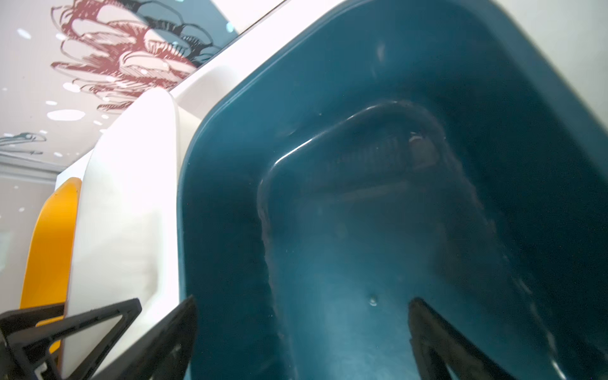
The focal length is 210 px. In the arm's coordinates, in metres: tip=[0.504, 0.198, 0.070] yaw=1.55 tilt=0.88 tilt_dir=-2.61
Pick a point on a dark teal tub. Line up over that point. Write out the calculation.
Dark teal tub: at (395, 169)
Spot straight below the gripper: (348, 286)
Gap right in the image ≈ 0.038 m
Gap up in the image ≈ 0.070 m
Image right, in the arm's axes = (cos(yaw), sin(yaw)) = (cos(1.55), sin(1.55)) = (0.021, 1.000)
Image up, in the arm's axes = (-sin(yaw), cos(yaw)) = (-1.000, 0.021)
Move = gap right · image right + gap up · image up = 0.038 · (0.021, 1.000) + 0.070 · (-1.000, 0.021) = (-0.069, 0.039) m
Goal = tip + move = (0.504, 0.198) + (-0.069, 0.039) = (0.435, 0.237) m
Length of the move = √((-0.069)² + 0.039²) = 0.079 m
Lined up before moving (within 0.02 m)? 0.079 ≥ 0.02, so no
